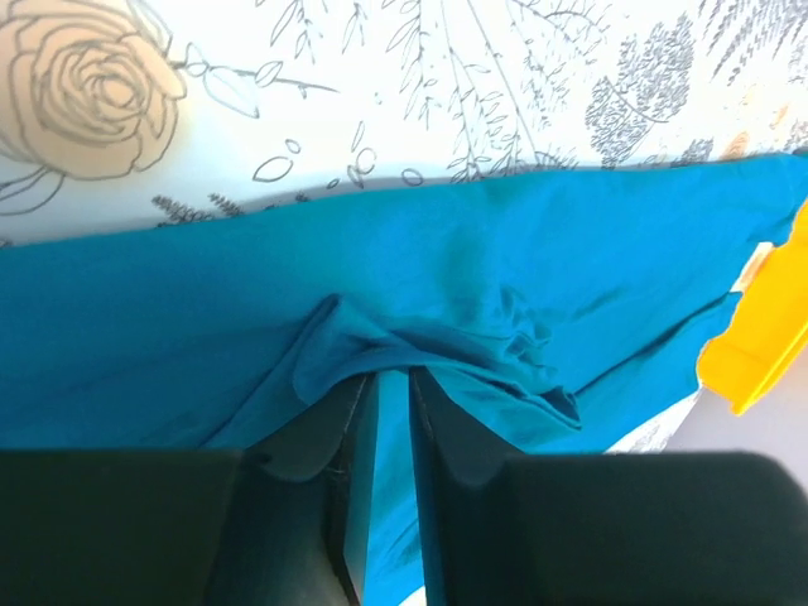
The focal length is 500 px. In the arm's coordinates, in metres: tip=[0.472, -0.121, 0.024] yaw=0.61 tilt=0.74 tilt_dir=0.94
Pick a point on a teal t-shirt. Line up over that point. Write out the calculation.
Teal t-shirt: pixel (568, 253)
Where the gripper would land: (389, 367)
Gap right in the image ≈ 0.091 m
Gap up in the image ≈ 0.005 m
Image right, in the arm's axes = (cos(yaw), sin(yaw)) = (cos(0.61), sin(0.61)) = (0.820, 0.573)
Image up, in the arm's axes = (-sin(yaw), cos(yaw)) = (-0.573, 0.820)
Move = gap right · image right + gap up · image up = 0.091 · (0.820, 0.573) + 0.005 · (-0.573, 0.820) = (0.072, 0.056) m
Goal = tip + move = (0.472, -0.121) + (0.072, 0.056) = (0.544, -0.065) m
Length of the move = √(0.072² + 0.056²) = 0.091 m
Lined up before the move (within 0.02 m)? 0.091 ≥ 0.02, so no
